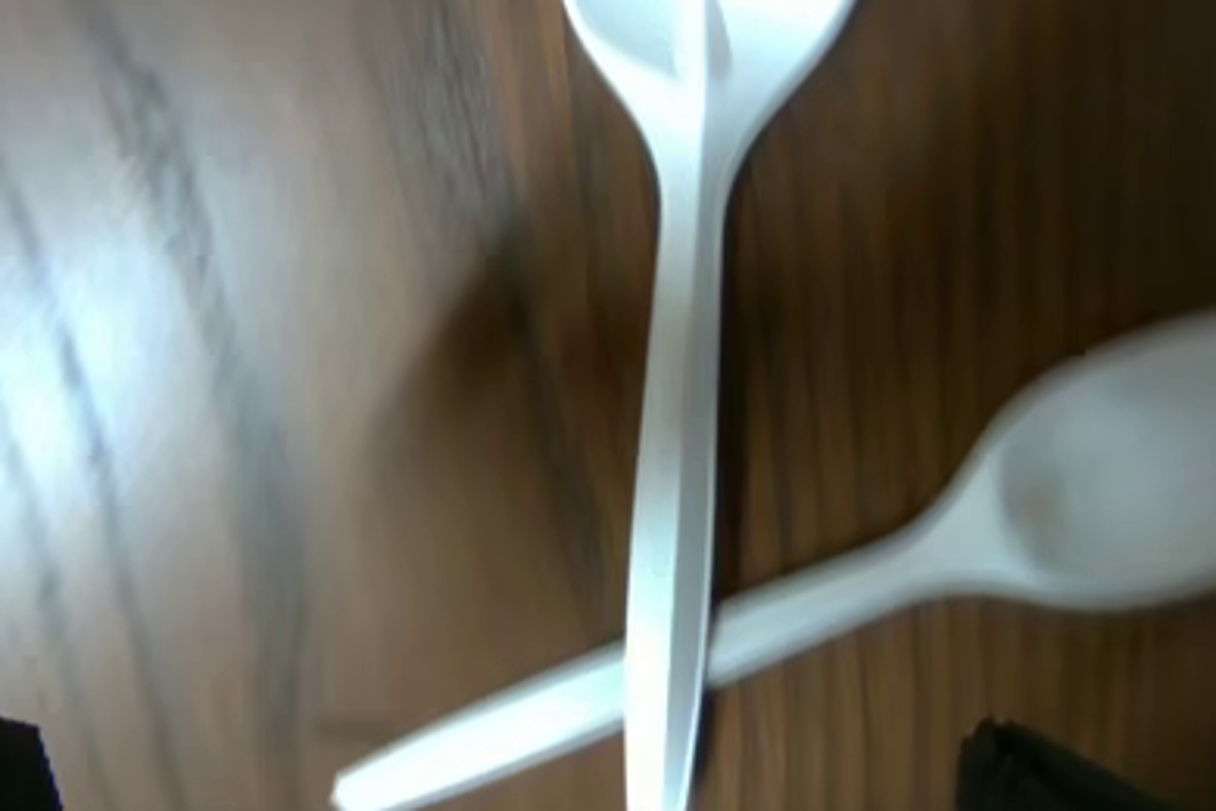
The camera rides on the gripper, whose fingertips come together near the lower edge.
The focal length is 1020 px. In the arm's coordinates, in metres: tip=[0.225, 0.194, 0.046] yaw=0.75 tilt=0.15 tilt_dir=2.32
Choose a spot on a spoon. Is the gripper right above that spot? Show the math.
Spoon: at (1211, 444)
Going straight down, the gripper lands at: (488, 526)
Gap right in the picture ≈ 0.096 m
Gap up in the picture ≈ 0.018 m
Picture right, in the arm's axes = (cos(yaw), sin(yaw)) = (cos(0.75), sin(0.75)) = (0.732, 0.682)
Picture up, in the arm's axes = (-sin(yaw), cos(yaw)) = (-0.682, 0.732)
Move = gap right · picture right + gap up · picture up = 0.096 · (0.732, 0.682) + 0.018 · (-0.682, 0.732) = (0.058, 0.079) m
New position = tip + move = (0.225, 0.194) + (0.058, 0.079) = (0.283, 0.273) m
Distance to move = √(0.058² + 0.079²) = 0.098 m
Lined up (within 0.02 m)? 0.098 ≥ 0.02, so no
